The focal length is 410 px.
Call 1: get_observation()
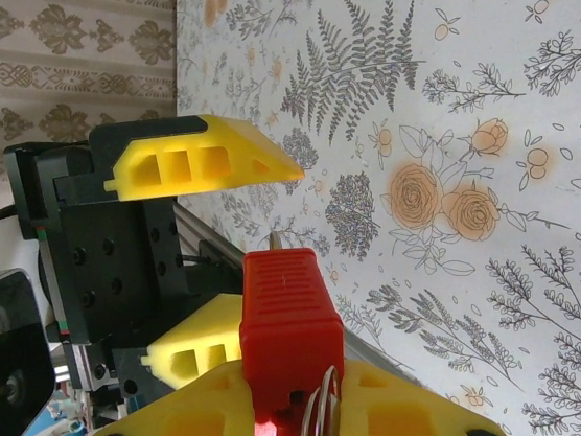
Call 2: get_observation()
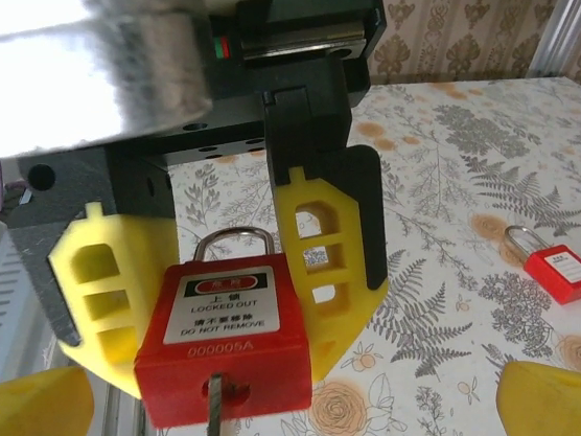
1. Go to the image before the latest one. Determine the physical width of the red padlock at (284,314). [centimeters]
2.0 cm
